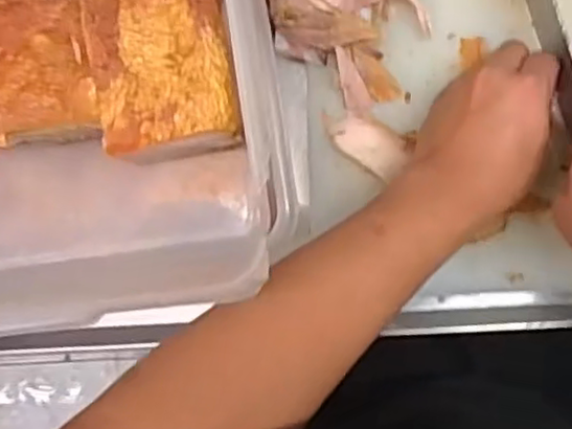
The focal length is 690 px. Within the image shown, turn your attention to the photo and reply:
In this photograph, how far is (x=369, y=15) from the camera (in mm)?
459

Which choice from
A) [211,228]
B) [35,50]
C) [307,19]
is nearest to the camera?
[35,50]

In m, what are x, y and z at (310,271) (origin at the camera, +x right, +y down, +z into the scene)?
(0.014, 0.029, 0.371)

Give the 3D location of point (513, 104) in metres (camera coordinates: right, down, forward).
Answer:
(0.134, -0.064, 0.391)

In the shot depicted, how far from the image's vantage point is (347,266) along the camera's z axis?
0.37 m

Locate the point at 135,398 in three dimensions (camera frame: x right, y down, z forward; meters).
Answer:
(-0.065, 0.079, 0.327)

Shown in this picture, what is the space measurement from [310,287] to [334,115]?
0.16 m

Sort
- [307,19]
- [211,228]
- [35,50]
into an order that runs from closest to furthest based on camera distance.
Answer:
[35,50]
[211,228]
[307,19]

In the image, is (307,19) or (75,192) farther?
(307,19)

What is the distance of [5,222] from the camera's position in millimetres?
417

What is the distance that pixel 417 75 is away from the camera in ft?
1.58

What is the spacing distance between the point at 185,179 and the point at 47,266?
0.298 feet

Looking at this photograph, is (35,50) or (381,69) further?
(381,69)

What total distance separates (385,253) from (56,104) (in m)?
0.19

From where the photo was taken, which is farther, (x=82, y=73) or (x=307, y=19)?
(x=307, y=19)

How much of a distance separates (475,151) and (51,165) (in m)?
0.24

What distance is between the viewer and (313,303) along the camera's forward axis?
1.190 feet

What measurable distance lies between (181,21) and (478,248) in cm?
27.9

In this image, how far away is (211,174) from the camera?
0.40 metres

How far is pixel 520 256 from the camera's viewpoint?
50.3cm

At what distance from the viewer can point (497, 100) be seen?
1.288 feet

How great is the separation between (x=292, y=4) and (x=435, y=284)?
223 mm

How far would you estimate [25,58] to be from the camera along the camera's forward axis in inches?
14.13
